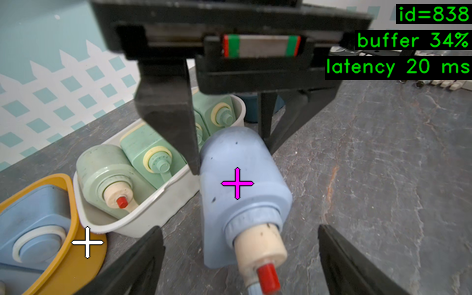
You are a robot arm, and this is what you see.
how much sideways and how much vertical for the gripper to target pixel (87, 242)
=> Shift it 16.7 cm left and 8.6 cm down.
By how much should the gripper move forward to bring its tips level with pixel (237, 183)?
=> 0.5 cm.
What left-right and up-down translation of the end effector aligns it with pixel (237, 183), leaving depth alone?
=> Translate 0.0 cm left and 3.2 cm up.
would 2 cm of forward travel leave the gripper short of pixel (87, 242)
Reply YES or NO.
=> YES.
